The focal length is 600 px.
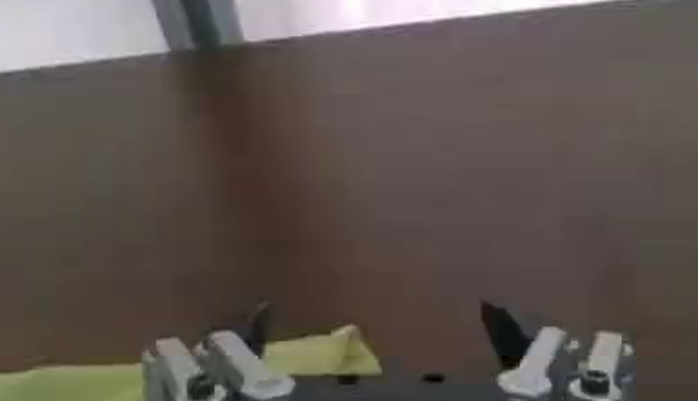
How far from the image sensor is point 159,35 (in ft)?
2.328

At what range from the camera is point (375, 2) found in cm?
66.6

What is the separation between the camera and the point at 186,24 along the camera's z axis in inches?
27.36

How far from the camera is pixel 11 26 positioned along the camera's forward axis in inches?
27.51

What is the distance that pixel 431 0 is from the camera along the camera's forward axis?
66.0 cm

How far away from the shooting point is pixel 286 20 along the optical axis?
686mm

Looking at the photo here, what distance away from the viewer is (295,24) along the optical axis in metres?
0.689
